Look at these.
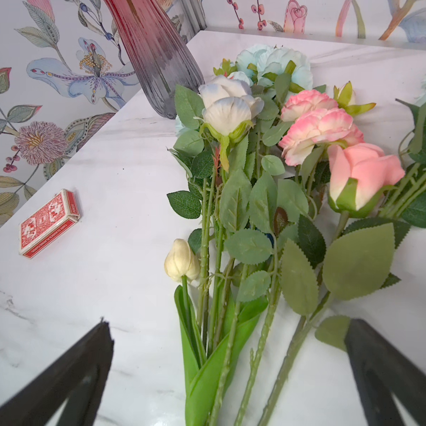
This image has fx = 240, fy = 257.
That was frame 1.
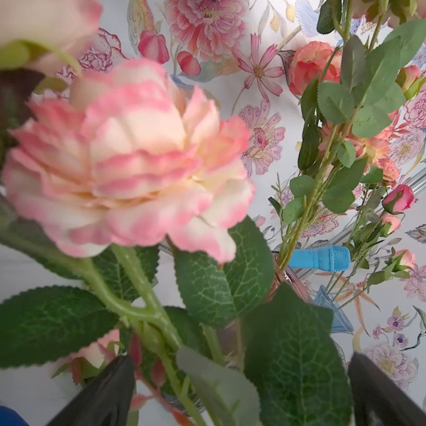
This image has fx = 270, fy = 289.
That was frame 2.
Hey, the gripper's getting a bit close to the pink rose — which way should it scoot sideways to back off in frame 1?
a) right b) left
b

